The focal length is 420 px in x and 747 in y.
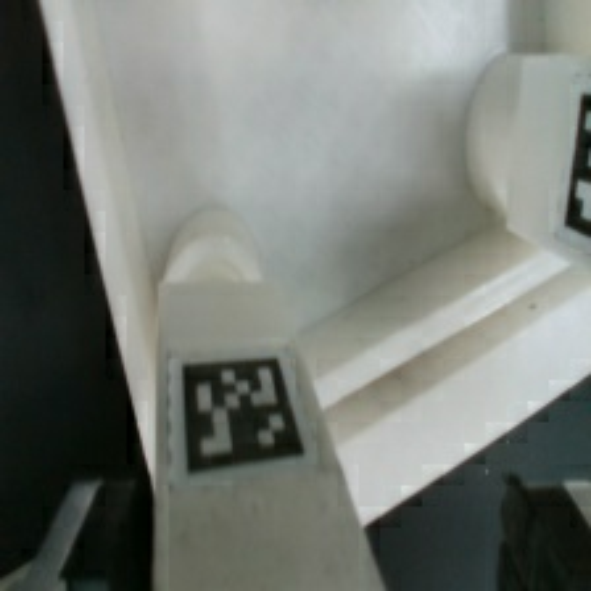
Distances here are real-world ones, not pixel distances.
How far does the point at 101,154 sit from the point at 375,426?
0.094 meters

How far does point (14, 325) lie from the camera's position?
0.139 m

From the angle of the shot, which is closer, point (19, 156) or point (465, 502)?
point (19, 156)

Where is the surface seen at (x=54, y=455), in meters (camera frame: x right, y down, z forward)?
(-0.086, 0.033, 0.147)

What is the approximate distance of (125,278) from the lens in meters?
0.107

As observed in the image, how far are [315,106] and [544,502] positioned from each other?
0.099 metres

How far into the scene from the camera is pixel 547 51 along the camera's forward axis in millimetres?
161

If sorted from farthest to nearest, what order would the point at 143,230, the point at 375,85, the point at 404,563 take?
the point at 404,563
the point at 375,85
the point at 143,230

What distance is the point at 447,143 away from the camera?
0.520ft

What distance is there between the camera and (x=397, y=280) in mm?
161

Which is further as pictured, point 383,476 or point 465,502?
point 465,502

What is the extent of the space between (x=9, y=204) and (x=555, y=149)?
17.1 cm

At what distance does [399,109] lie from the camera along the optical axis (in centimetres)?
15.3

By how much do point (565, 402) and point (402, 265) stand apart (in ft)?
0.307

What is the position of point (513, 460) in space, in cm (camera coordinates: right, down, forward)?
(9.7, 4.3, 19.1)

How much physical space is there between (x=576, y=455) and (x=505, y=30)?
120 mm

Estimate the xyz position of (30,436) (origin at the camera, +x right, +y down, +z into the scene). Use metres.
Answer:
(-0.093, 0.028, 0.145)

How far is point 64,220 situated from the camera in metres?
0.137

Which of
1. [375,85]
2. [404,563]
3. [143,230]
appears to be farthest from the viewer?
[404,563]

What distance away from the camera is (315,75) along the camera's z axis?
0.145m

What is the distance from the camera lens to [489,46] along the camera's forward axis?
0.513ft

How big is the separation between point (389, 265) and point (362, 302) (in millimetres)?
13

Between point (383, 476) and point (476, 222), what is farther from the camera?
point (476, 222)
